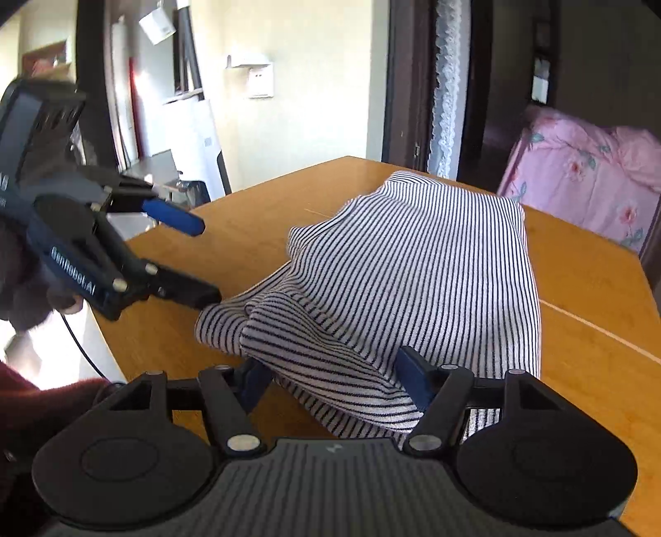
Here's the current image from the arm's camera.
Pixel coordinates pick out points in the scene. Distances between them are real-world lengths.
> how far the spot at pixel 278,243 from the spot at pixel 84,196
~20.0 centimeters.
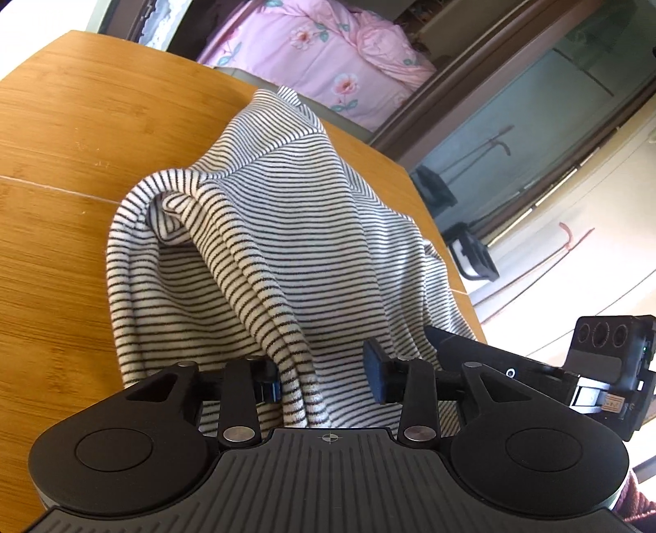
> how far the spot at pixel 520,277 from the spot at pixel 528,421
~143.8 centimeters.
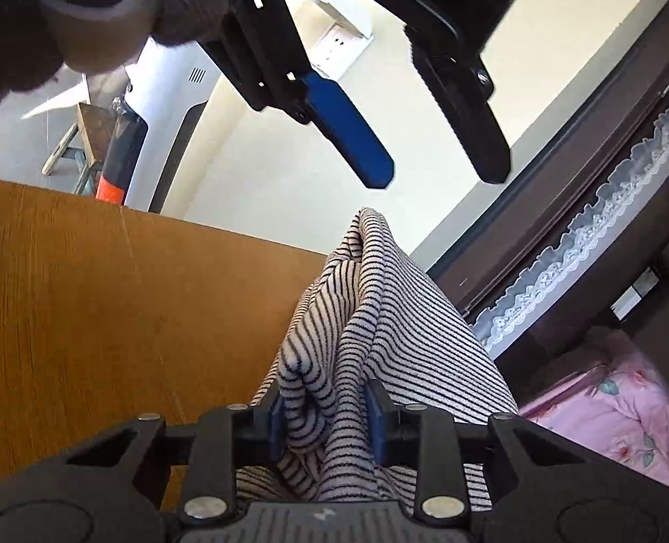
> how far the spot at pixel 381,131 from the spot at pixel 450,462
~55.3 centimeters.
